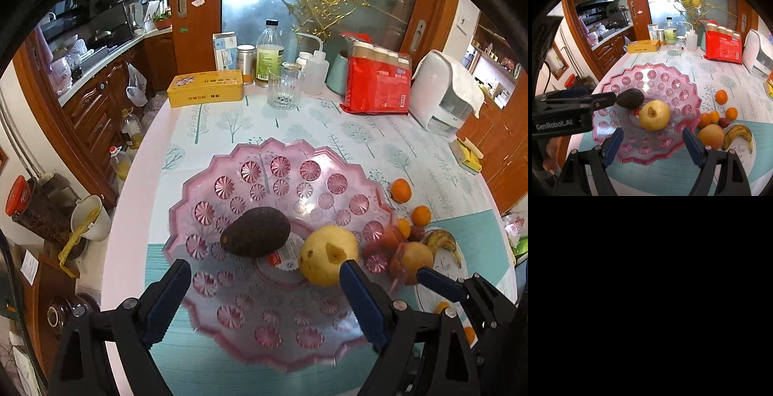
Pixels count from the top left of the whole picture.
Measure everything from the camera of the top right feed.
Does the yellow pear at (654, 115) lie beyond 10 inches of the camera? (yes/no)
No.
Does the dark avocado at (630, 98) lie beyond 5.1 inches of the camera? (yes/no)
Yes.
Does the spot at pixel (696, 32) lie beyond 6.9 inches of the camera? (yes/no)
Yes.
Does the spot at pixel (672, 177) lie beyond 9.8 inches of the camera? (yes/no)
No.
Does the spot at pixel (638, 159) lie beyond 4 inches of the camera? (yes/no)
Yes.
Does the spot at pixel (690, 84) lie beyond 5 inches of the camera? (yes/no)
Yes.
